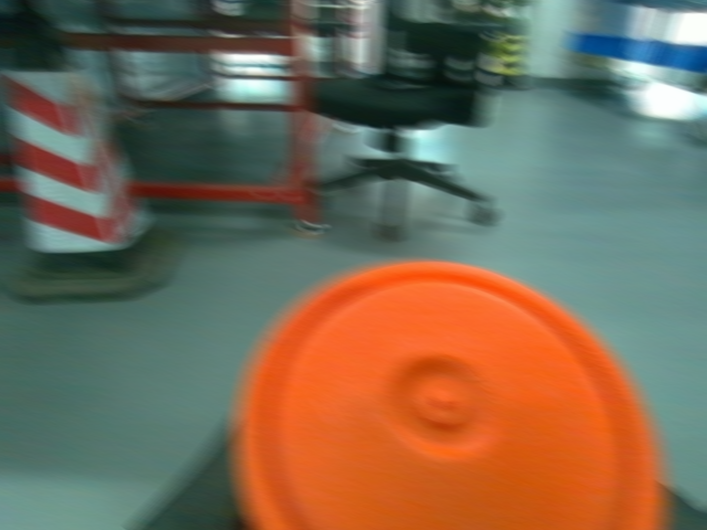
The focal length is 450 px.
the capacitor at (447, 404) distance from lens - 63 millimetres
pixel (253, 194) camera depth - 1394 millimetres
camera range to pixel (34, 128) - 1006 millimetres
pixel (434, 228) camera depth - 1520 millimetres
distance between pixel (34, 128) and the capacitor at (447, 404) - 1259 millimetres
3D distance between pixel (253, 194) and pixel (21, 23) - 654 millimetres
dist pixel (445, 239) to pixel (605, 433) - 1410 millimetres
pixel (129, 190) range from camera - 1221 millimetres
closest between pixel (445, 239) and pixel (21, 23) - pixel (21, 23)
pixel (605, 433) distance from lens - 61 millimetres
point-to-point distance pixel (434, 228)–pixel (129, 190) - 937 millimetres
